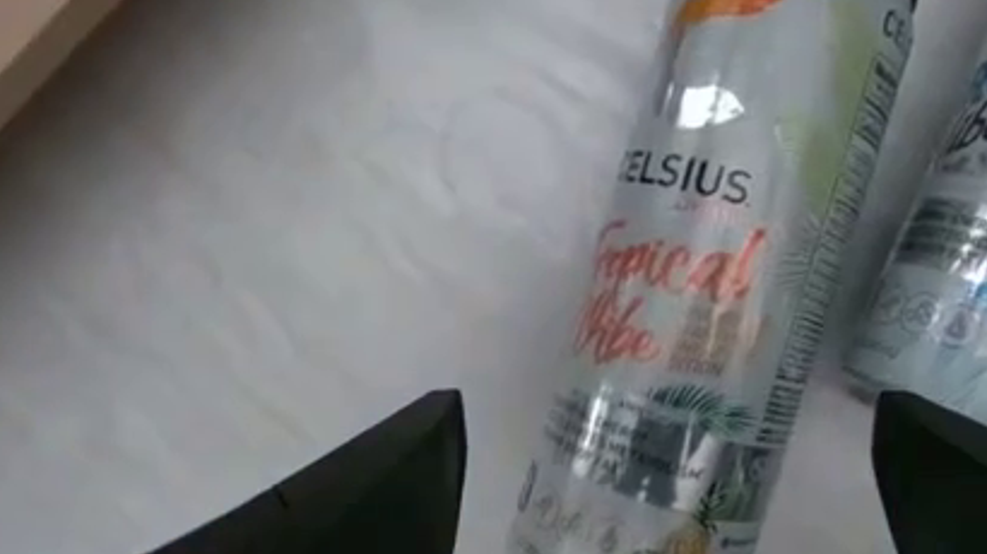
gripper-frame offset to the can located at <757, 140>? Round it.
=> Right by 0.02 m; up by 0.03 m; forward by 0.08 m.
